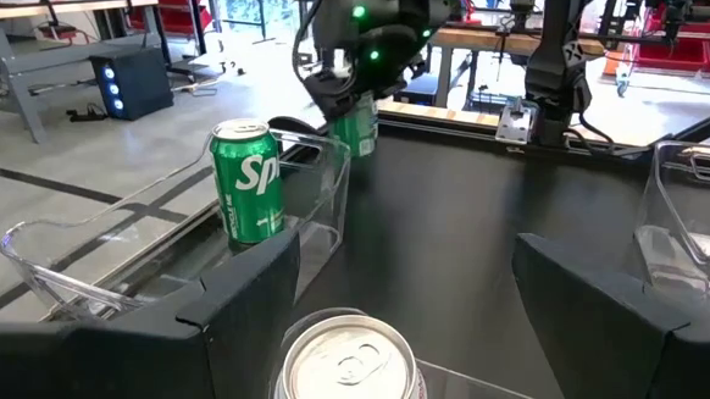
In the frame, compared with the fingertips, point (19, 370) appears lower.
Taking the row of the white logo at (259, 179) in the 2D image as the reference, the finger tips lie below it.
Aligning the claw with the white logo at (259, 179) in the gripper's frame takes 12.3cm to the left and 7.5cm down.
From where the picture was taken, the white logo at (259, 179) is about 39.0cm away.
